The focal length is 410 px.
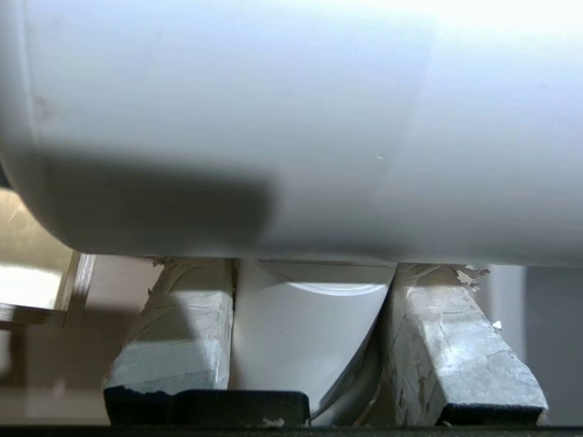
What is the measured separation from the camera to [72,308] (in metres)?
0.566

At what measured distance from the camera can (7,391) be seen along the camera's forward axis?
0.503m

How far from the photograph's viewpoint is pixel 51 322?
54.8cm

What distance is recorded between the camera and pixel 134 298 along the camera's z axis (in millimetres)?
616
